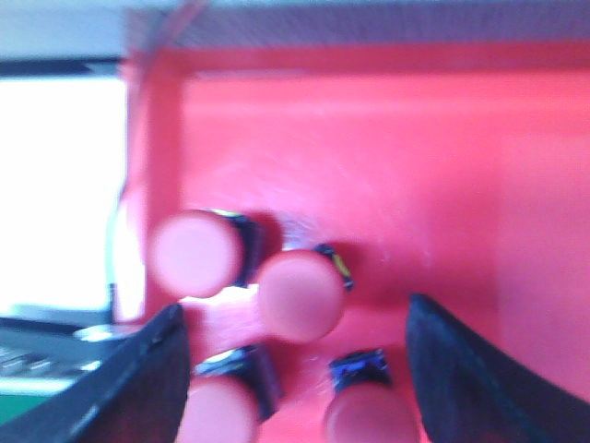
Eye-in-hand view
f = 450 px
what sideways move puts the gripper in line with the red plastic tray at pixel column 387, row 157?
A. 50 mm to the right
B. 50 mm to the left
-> A. 50 mm to the right
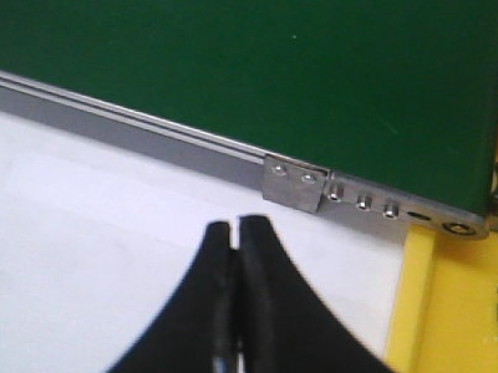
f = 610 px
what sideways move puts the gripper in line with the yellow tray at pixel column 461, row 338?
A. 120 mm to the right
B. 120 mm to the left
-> A. 120 mm to the right
